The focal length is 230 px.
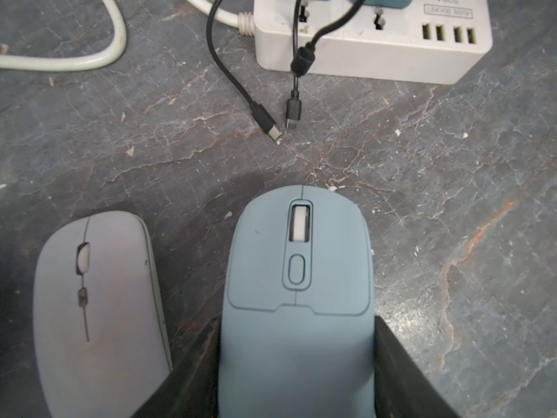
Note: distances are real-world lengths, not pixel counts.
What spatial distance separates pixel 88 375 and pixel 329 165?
164 millimetres

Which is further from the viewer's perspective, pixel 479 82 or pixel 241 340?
pixel 479 82

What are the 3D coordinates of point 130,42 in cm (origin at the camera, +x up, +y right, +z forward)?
(11.0, -10.4, 17.0)

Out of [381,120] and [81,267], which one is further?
[381,120]

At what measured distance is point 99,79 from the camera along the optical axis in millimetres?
165

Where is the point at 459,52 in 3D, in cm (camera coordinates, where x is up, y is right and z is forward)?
(9.5, 11.8, 14.1)

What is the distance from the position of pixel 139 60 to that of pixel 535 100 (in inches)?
11.85

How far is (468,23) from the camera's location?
0.14 metres

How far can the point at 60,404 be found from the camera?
11.8 cm

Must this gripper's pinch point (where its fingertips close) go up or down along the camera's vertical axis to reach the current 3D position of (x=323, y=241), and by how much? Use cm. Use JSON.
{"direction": "up", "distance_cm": 3.6}

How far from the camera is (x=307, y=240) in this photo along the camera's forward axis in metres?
0.09

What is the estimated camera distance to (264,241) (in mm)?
94

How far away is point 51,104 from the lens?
0.16 m

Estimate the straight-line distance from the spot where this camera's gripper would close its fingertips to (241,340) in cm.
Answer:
2.4

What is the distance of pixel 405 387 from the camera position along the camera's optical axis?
0.209ft

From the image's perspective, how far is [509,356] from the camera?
0.14 m

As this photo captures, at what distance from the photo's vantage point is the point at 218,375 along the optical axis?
86 millimetres

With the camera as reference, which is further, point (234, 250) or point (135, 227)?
point (135, 227)

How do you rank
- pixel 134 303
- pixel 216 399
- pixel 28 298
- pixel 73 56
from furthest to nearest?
1. pixel 73 56
2. pixel 28 298
3. pixel 134 303
4. pixel 216 399

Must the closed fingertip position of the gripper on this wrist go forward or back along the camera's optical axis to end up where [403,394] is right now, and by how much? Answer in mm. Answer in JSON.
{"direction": "back", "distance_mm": 32}

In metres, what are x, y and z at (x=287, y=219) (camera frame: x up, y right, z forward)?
(-0.004, 0.004, 0.098)

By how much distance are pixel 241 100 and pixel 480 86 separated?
0.18 meters

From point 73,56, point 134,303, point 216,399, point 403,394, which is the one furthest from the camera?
point 73,56

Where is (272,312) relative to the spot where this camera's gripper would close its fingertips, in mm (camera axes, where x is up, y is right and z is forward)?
(14, -9, -12)

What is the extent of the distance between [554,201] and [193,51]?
0.28 meters

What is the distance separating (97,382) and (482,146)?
267mm

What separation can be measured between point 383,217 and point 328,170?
4.7 cm
